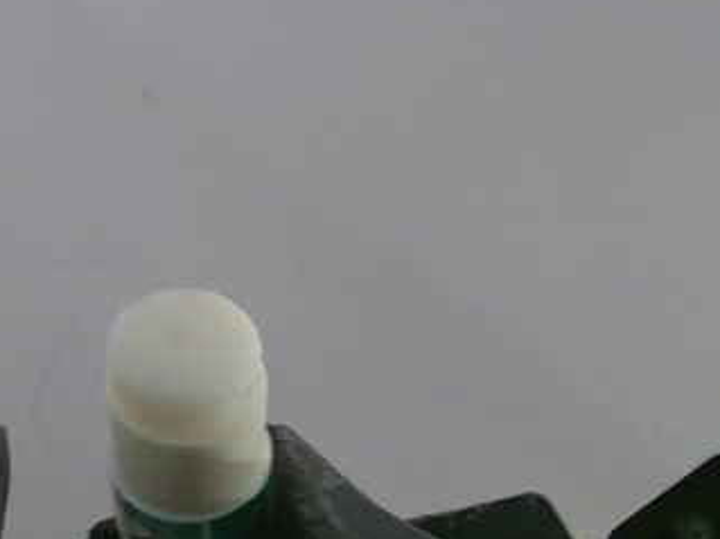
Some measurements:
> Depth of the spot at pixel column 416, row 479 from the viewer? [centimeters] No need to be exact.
73
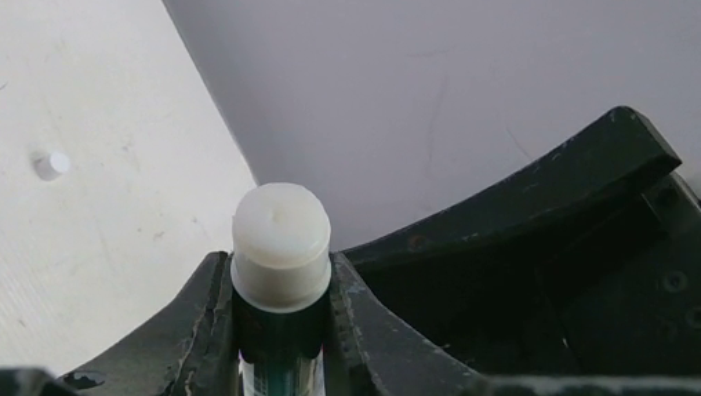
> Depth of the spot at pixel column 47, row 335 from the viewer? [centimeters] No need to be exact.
44
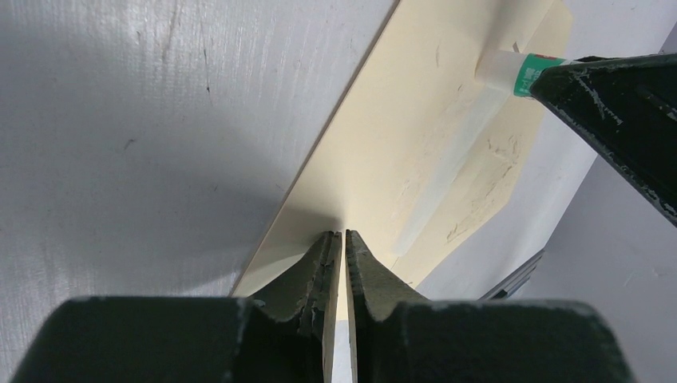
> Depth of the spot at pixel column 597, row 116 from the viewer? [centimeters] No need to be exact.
14
